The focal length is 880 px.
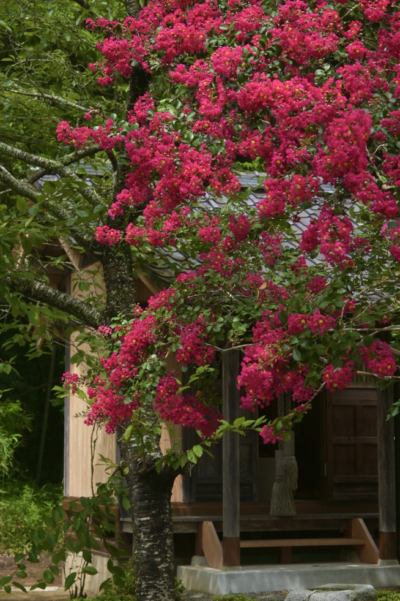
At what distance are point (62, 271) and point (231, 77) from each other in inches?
338

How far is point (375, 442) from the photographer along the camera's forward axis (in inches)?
498

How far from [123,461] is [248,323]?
2.28 m

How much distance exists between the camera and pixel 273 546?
1062 centimetres

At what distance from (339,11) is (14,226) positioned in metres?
3.11

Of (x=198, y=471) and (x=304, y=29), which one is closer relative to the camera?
(x=304, y=29)

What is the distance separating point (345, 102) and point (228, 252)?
1.69m

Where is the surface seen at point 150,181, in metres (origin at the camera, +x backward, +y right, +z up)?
(-6.34, -0.36, 0.86)

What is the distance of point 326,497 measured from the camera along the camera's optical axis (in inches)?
480

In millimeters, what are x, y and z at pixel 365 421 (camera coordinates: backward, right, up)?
(-12723, 2394, -1743)

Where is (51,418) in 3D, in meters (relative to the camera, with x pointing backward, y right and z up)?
(-21.93, -3.70, -2.94)

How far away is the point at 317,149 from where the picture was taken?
5000 mm

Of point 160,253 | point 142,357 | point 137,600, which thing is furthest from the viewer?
point 160,253

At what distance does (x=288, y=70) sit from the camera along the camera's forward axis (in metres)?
5.70

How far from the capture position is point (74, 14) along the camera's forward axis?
13909 mm

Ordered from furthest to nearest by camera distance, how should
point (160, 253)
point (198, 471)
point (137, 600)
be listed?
point (198, 471), point (160, 253), point (137, 600)

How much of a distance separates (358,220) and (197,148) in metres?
1.34

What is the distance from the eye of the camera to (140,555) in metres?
7.61

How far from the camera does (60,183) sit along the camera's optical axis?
6.89 meters

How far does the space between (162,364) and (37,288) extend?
275 centimetres

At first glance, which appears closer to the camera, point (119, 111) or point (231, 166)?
point (231, 166)

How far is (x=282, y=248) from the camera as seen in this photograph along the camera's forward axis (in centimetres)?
662

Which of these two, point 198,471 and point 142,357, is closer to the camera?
point 142,357
